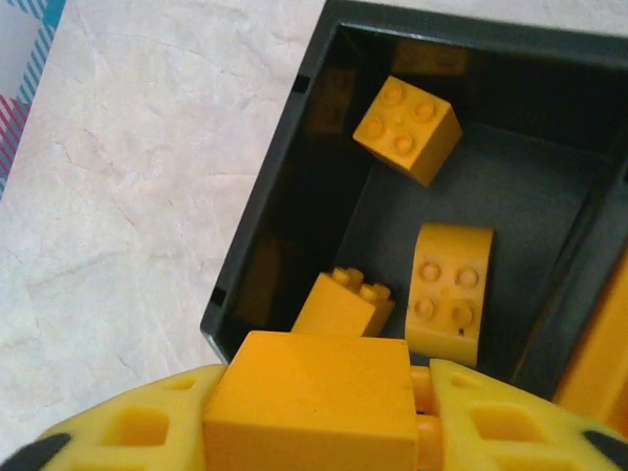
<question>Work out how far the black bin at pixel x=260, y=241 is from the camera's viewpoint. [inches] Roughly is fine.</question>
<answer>Estimated at 7 inches.</answer>
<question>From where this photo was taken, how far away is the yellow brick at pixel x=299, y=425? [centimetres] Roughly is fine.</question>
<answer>That's 7 centimetres.</answer>
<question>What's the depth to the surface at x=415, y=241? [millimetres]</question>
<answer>It's roughly 206 millimetres from the lens.</answer>
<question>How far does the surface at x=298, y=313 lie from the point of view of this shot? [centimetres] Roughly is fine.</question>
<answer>The surface at x=298, y=313 sits about 22 centimetres away.</answer>
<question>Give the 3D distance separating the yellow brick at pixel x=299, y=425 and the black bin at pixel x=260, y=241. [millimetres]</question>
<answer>I get 104 millimetres.</answer>
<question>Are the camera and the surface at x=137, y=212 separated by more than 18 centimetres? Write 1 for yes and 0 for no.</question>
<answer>1</answer>
